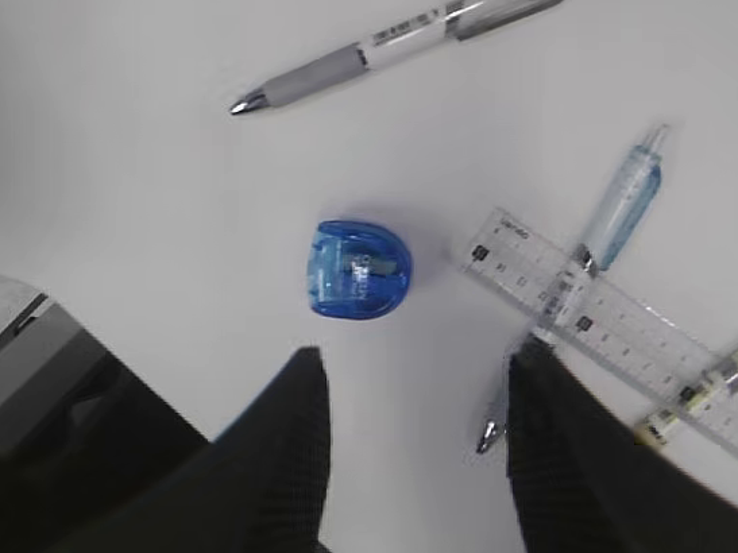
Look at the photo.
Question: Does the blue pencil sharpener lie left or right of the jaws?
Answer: Left.

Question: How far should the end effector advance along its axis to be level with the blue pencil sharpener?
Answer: 12.3 centimetres.

